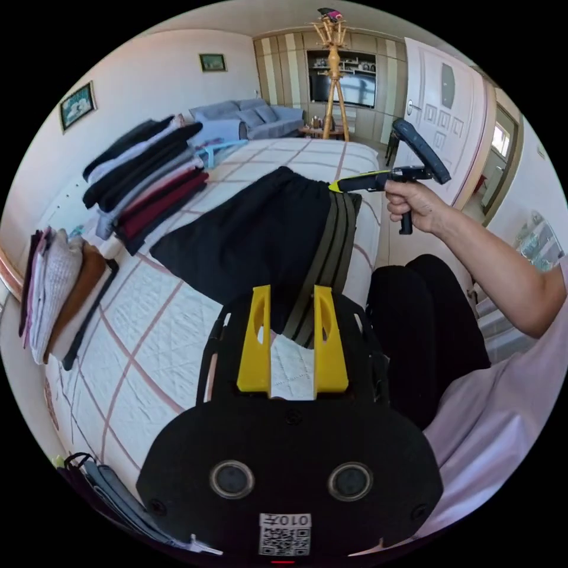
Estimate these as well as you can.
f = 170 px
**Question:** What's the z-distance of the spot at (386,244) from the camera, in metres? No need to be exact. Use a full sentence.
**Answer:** The spot at (386,244) has a depth from the camera of 1.25 m.

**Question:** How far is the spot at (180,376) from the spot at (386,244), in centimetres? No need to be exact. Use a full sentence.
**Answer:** The distance of the spot at (180,376) from the spot at (386,244) is about 156 cm.

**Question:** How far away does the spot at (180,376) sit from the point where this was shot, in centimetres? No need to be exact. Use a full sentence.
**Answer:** Relative to the camera, the spot at (180,376) sits at a depth of 23 cm.

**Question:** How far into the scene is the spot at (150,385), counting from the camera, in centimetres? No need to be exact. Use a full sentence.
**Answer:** The spot at (150,385) is at a depth of 22 cm.

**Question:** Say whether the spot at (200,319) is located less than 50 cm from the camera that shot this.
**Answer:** Yes.

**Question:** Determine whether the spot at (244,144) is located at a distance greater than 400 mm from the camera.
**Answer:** Yes.

